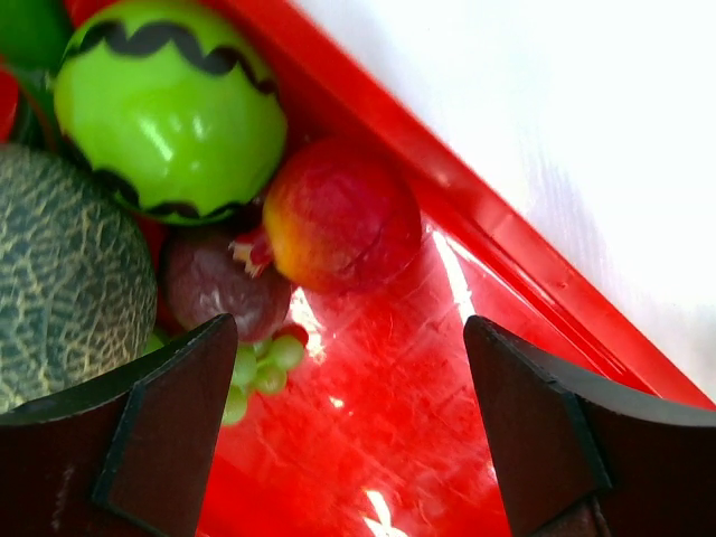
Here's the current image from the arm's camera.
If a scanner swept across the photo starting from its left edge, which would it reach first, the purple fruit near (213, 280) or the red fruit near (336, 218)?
The purple fruit.
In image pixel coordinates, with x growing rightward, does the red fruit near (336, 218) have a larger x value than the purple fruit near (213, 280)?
Yes.
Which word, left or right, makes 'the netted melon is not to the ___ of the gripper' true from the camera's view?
Right.
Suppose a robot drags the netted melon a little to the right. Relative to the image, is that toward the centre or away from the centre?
Toward the centre.
